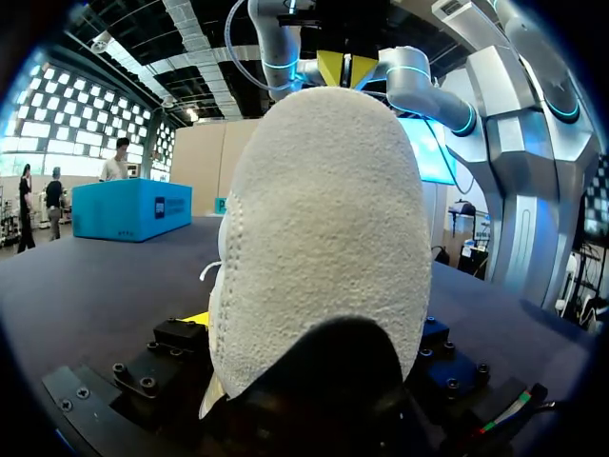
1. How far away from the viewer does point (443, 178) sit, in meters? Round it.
around 1.46 meters
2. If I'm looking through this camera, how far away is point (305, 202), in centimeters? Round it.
around 5 centimeters
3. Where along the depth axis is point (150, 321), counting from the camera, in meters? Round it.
around 0.12 meters
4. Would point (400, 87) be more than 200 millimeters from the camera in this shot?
yes
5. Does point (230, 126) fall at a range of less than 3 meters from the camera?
yes
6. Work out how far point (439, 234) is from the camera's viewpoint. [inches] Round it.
around 95 inches
